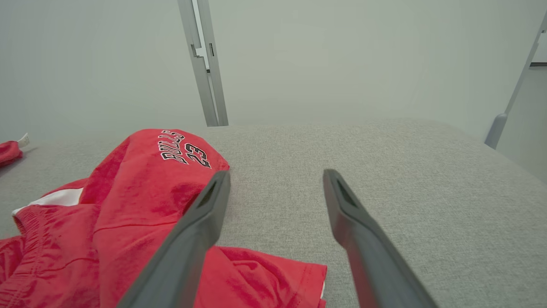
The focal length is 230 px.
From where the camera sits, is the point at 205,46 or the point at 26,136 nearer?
the point at 26,136

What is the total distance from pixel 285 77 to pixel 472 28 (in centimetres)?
55.0

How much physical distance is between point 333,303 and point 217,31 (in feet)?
2.309

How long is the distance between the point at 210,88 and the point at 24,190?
0.532 metres

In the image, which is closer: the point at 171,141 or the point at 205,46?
the point at 171,141

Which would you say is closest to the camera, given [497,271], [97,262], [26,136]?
[97,262]

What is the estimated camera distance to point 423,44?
683 mm

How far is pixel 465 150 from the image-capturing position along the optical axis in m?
0.366

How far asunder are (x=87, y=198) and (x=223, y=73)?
0.555m

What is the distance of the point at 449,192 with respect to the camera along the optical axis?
27.8cm

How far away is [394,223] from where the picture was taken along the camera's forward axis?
242 millimetres

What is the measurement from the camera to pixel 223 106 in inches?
30.60

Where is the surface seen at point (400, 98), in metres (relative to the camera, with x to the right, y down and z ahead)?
(0.410, -0.181, 0.764)

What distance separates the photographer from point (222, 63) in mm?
709

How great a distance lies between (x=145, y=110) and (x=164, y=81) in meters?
0.130

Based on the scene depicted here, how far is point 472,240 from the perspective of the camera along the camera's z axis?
0.221 meters

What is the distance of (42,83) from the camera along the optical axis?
2.390 feet

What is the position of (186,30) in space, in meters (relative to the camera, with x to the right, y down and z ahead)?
(-0.249, -0.355, 0.661)

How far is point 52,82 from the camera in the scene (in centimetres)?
72.7

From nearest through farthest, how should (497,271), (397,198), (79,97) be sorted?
(497,271), (397,198), (79,97)

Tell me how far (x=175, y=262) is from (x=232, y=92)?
73.6cm

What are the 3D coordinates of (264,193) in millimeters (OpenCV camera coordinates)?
(-11, 48, 284)

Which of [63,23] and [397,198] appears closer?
[397,198]
